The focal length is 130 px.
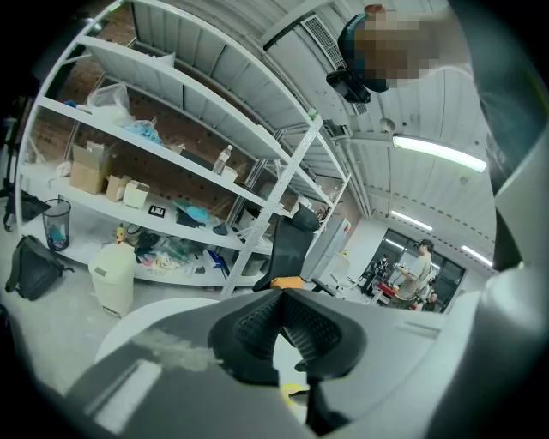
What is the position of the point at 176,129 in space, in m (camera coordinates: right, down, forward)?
(-0.930, -0.850, 0.857)

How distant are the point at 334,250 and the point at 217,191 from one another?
7.652 ft

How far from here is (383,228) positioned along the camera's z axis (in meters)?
3.814

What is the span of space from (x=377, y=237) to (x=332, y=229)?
9.765 ft

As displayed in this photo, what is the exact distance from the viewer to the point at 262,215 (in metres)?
1.052

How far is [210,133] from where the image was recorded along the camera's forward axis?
104.6 centimetres

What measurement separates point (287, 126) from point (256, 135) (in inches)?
24.95

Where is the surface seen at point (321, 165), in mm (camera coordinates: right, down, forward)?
(584, -757, 1609)

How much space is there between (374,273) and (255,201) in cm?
459.0

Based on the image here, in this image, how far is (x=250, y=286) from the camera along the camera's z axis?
1408mm

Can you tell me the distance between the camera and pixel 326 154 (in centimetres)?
127.2

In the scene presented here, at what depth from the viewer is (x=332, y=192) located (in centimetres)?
166.9

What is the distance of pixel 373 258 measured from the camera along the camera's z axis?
377.6 cm

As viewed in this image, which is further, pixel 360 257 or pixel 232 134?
pixel 360 257

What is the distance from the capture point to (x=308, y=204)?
1.496 m

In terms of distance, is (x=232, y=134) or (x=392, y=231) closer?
(x=232, y=134)

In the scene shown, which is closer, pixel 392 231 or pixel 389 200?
pixel 389 200
